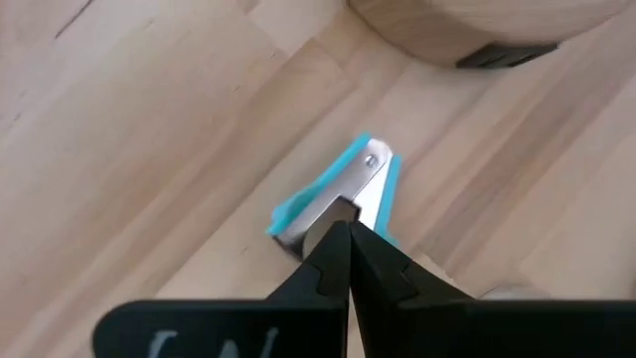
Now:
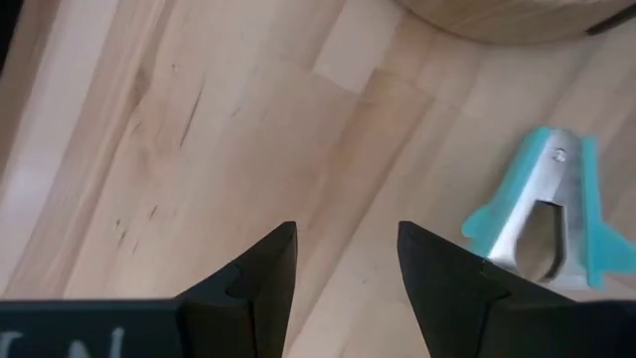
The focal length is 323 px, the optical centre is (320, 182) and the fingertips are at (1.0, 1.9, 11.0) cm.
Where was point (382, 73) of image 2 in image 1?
[317, 44]
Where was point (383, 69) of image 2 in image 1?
[319, 41]
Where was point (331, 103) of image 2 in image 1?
[259, 54]
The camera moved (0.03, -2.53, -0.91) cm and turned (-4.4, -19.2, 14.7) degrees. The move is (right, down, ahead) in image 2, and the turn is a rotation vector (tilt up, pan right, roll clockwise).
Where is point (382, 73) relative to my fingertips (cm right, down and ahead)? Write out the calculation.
Match in image 1: (317, 44)
Lens distortion: small
Without the rotation = (317, 44) rotated by (4.4, 19.2, -14.7) degrees = (388, -1)
Shift in y = -1 − 73 = -74 px
Pixels from centre = -1 − 182 = -183 px
Depth = (focal length × move down − pixels from centre × move ahead) / shift = (323 × (-2.53) − (-183) × (-0.91)) / (-74) = (-817.19 − 166.53) / (-74) = -983.72 / (-74) = 13.3 cm
Right of the camera = (x − centre x) × depth / focal length = (382 − 320) × 13.3 / 323 = 2.6 cm
Down from the camera = (y − centre y) × depth / focal length = (73 − 182) × 13.3 / 323 = -4.5 cm
Offset = (right, down, depth) − fingertips = (2.6, -4.5, 13.3) − (1.0, 1.9, 11.0) = (1.6, -6.4, 2.3) cm
If I closed now, would that point be between the fingertips? no
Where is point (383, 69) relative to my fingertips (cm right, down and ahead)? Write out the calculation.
Match in image 1: (319, 41)
Lens distortion: small
Without the rotation = (319, 41) rotated by (4.4, 19.2, -14.7) degrees = (389, -5)
Shift in y = -5 − 69 = -74 px
Pixels from centre = -5 − 182 = -187 px
Depth = (focal length × move down − pixels from centre × move ahead) / shift = (323 × (-2.53) − (-187) × (-0.91)) / (-74) = (-817.19 − 170.17) / (-74) = -987.36 / (-74) = 13.3 cm
Right of the camera = (x − centre x) × depth / focal length = (383 − 320) × 13.3 / 323 = 2.6 cm
Down from the camera = (y − centre y) × depth / focal length = (69 − 182) × 13.3 / 323 = -4.7 cm
Offset = (right, down, depth) − fingertips = (2.6, -4.7, 13.3) − (1.0, 1.9, 11.0) = (1.6, -6.6, 2.3) cm
If I closed now, would that point be between the fingertips? no
